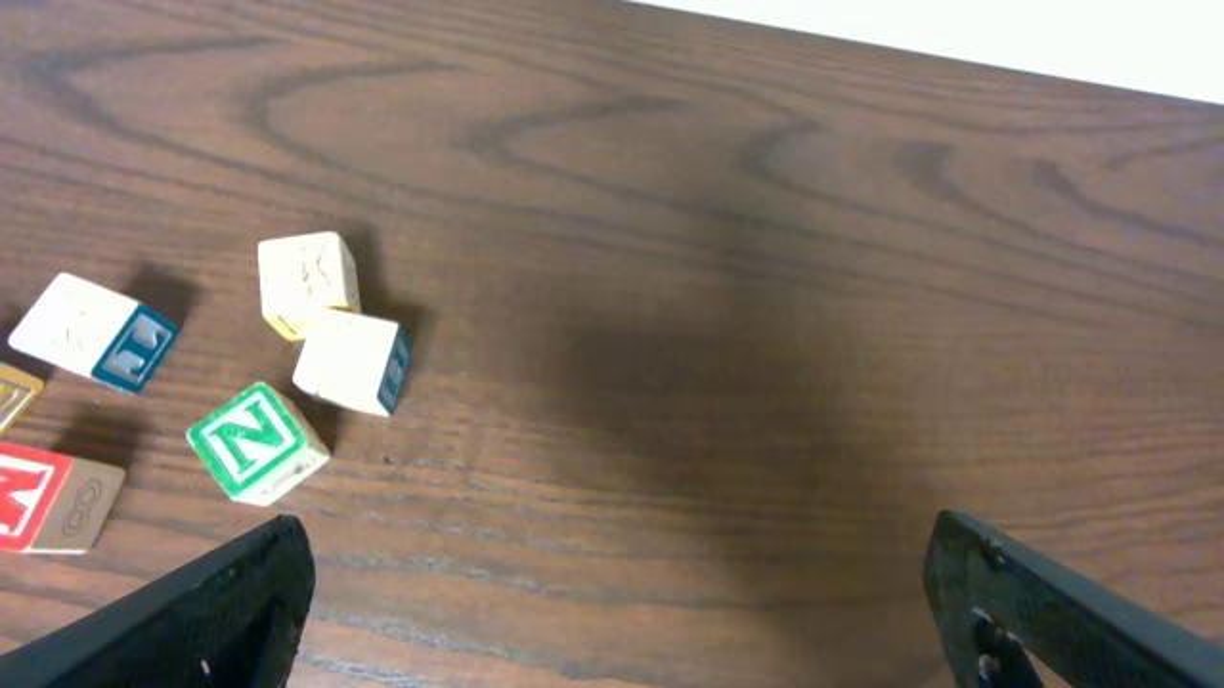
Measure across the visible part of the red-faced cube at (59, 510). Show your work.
Physical span ≈ 3.3 cm
Opposite edges: (58, 553), (62, 455)
Apparent span = √((62 − 58)² + (553 − 455)²) = 98 px
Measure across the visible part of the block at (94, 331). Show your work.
Physical span ≈ 3.0 cm
Opposite edges: (78, 372), (111, 291)
Apparent span = √((111 − 78)² + (372 − 291)²) = 87 px
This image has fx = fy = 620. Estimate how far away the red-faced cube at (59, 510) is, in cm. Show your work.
Depth = focal length × physical span ÷ apparent span = 620 × 3.3 ÷ 98 = 20.9 cm
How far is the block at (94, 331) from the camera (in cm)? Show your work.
Depth = focal length × physical span ÷ apparent span = 620 × 3.0 ÷ 87 = 21.4 cm
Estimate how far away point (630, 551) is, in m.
0.243
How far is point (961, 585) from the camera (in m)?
0.086
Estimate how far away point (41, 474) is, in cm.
19.8
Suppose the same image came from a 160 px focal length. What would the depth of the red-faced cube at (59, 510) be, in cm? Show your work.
Depth = focal length × physical span ÷ apparent span = 160 × 3.3 ÷ 98 = 5.4 cm
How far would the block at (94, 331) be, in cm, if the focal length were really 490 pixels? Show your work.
Depth = focal length × physical span ÷ apparent span = 490 × 3.0 ÷ 87 = 16.9 cm
